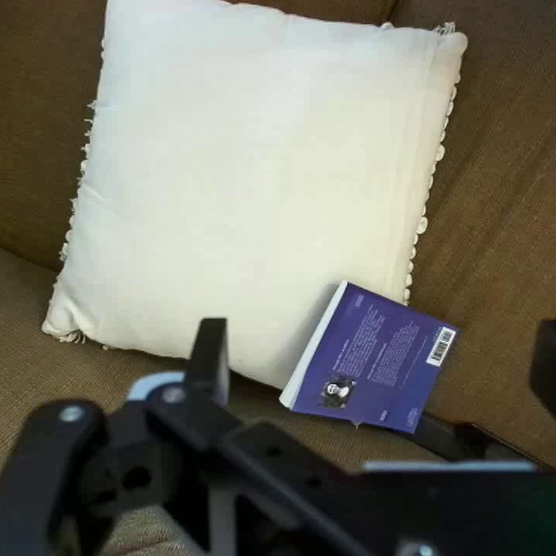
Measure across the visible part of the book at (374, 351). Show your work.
Actual size ≈ 15.3 cm
Opposite edges: (344, 418), (397, 303)
Apparent size = √((397 − 344)² + (418 − 303)²) = 127 px
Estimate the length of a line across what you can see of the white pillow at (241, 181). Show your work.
Actual size ≈ 40.5 cm
Opposite edges: (86, 150), (423, 218)
Apparent size = √((423 − 86)² + (218 − 150)²) = 344 px
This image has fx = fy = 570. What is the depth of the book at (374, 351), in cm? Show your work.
Distance from the camera = focal length × actual size ÷ apparent size = 570 × 15.3 ÷ 127 = 68.7 cm
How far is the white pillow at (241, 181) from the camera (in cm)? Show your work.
Distance from the camera = focal length × actual size ÷ apparent size = 570 × 40.5 ÷ 344 = 67.1 cm
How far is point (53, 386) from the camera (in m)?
0.64
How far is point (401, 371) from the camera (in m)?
0.70
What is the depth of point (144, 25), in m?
0.63
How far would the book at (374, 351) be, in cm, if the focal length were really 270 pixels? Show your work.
Distance from the camera = focal length × actual size ÷ apparent size = 270 × 15.3 ÷ 127 = 32.5 cm
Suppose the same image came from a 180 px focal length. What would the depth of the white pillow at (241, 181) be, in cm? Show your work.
Distance from the camera = focal length × actual size ÷ apparent size = 180 × 40.5 ÷ 344 = 21.2 cm
